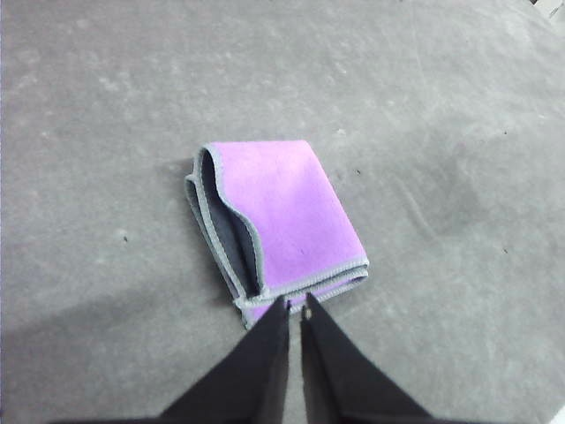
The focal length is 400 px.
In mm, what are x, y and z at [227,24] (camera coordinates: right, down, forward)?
(-70, -196, 422)

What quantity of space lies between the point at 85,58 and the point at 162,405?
27.8 centimetres

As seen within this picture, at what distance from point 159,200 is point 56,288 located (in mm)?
87

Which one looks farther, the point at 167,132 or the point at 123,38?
the point at 123,38

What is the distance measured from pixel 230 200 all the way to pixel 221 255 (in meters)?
0.04

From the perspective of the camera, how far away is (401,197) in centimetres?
38.5

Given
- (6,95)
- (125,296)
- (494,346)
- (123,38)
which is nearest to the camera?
(125,296)

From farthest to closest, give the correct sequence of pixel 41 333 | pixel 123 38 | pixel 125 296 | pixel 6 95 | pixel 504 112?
pixel 504 112
pixel 123 38
pixel 6 95
pixel 125 296
pixel 41 333

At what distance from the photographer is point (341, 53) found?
46.8cm

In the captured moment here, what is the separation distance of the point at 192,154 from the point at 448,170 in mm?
270

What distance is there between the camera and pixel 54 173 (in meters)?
0.28

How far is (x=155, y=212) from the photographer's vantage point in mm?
290

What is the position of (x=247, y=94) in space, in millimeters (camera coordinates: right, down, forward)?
(-44, -110, 381)

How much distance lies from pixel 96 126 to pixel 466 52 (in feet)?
1.67

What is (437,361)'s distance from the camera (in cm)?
31.0

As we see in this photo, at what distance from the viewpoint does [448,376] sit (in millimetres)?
307

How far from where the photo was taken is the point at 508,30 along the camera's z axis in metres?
0.67

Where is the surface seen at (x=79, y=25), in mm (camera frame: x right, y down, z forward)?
(-187, -162, 351)

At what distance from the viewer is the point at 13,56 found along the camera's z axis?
31.2cm

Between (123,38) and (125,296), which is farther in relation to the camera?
(123,38)

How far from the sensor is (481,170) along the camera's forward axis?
453mm

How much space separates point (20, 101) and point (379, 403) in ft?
1.09

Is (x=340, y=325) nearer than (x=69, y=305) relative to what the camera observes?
No
